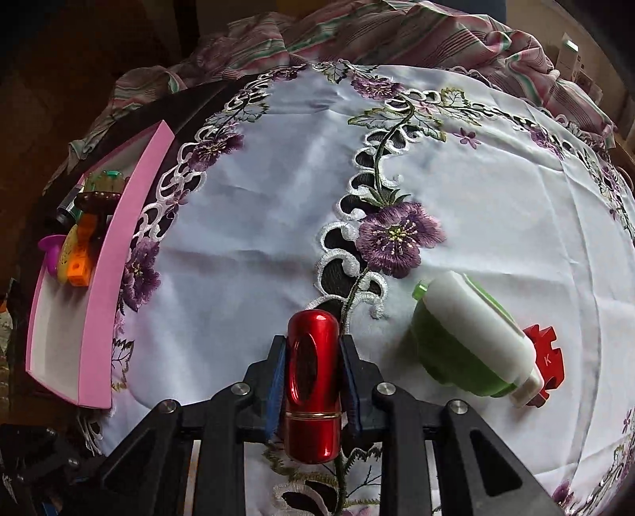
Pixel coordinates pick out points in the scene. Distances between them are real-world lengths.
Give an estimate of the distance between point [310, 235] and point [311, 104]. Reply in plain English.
Straight line: 6.6 inches.
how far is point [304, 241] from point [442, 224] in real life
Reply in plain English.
Best guess: 3.6 inches.
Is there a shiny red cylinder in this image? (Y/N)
Y
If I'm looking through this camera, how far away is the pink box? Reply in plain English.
The depth is 5.4 inches.
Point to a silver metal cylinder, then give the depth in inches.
There isn't a silver metal cylinder in this view.
